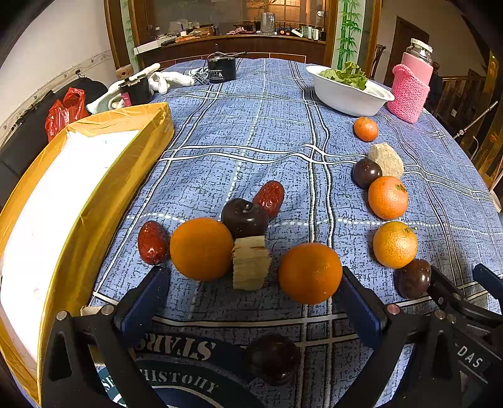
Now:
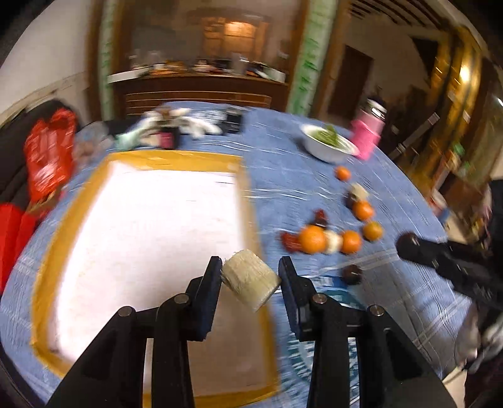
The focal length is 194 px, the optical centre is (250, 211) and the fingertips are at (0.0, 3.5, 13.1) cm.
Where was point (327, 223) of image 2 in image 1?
[268, 217]
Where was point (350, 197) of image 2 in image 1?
[367, 168]
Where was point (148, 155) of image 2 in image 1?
[96, 120]
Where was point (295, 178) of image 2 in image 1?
[270, 129]
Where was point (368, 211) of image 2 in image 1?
[395, 199]
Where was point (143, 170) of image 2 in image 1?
[90, 137]
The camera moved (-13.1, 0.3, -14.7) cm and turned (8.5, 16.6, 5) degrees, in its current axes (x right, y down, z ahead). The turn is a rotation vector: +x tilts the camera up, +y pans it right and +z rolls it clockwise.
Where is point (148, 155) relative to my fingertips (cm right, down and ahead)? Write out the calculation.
Match in image 1: (96, 120)
Lens distortion: too large to triangulate
Depth by eye ≈ 27.7 cm
Right of the camera ≈ -16.8 cm
Down from the camera ≈ -9.1 cm
From the fingertips = (right, down, depth) - fingertips = (-16.8, -9.1, 27.7) - (0.0, 3.5, 13.1) = (-16.8, -12.6, 14.6) cm
Would the fingertips close on that exact spot? no
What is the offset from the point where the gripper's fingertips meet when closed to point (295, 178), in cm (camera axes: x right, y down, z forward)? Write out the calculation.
Match in image 1: (270, 129)
Lens distortion: small
With the camera's turn undone = (270, 129) rotated by (-8.5, -16.6, -5) degrees = (208, 161)
Shift in x = 208 - 295 = -87 px
Pixels from centre = 208 - 250 = -42 px
Depth = (focal length * move right - pixels from centre * move ahead) / shift = (194 * (-13.1) - (-42) * (-14.7)) / (-87) = (-2541.4 - 617.4) / (-87) = -3158.8 / (-87) = 36.3 cm
Right of the camera ≈ 8.7 cm
Down from the camera ≈ -6.4 cm
From the fingertips = (right, down, depth) - fingertips = (8.7, -6.4, 36.3) - (0.0, 3.5, 13.1) = (8.7, -9.9, 23.2) cm
Would the fingertips close on that exact spot? no
